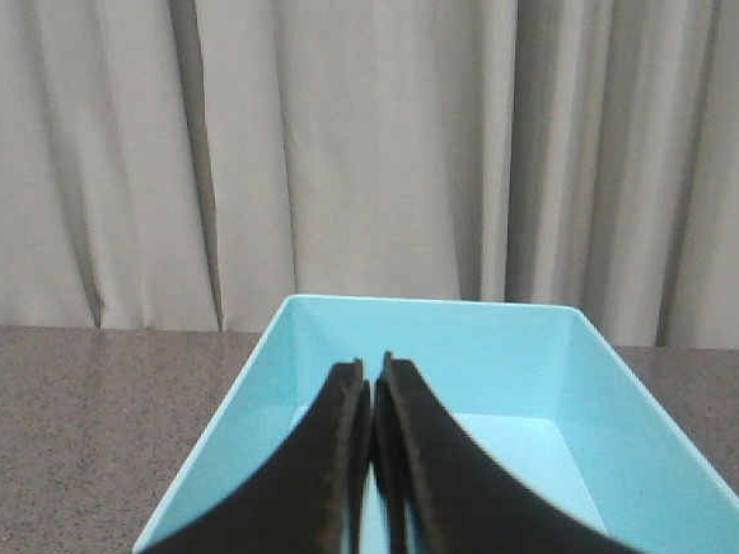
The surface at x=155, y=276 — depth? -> 27.2 in
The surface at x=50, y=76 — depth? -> 24.9 in
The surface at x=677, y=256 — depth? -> 27.7 in
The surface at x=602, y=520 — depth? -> 15.9 in
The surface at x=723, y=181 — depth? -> 25.8 in
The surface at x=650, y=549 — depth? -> 13.1 in
